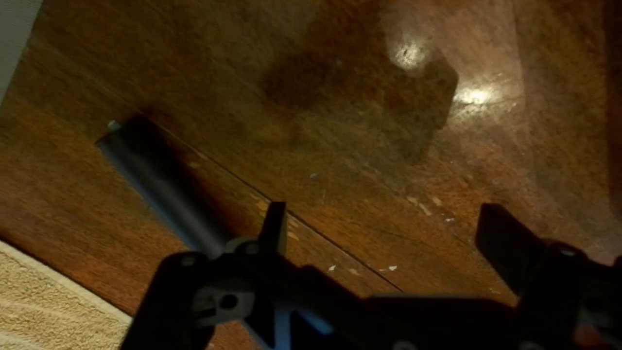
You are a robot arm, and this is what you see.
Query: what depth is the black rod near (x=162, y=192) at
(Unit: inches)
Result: 7.3 in
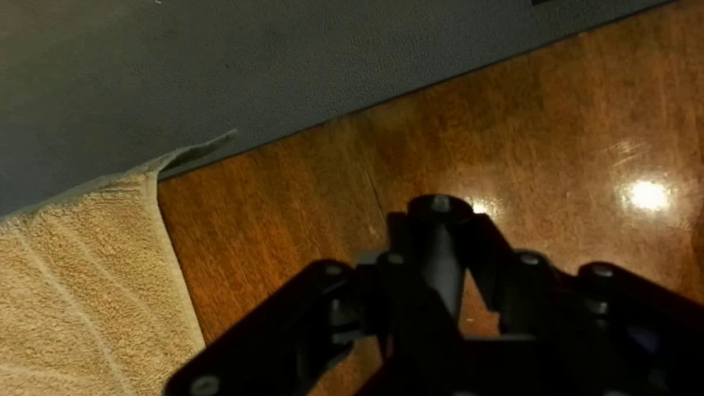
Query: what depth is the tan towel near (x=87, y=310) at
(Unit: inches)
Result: 11.7 in
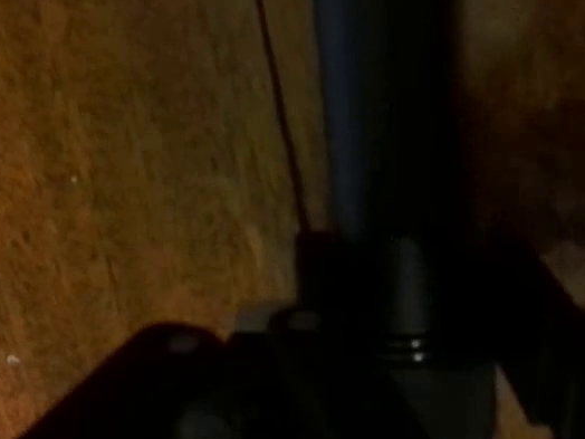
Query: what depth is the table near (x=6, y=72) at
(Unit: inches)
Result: 7.4 in
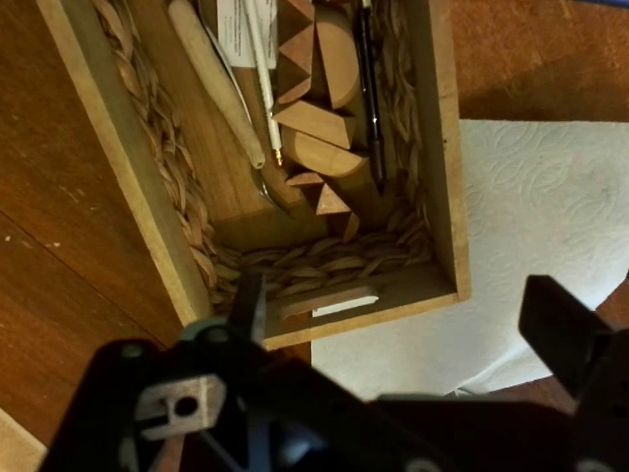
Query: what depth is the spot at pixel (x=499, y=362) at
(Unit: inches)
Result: 18.6 in
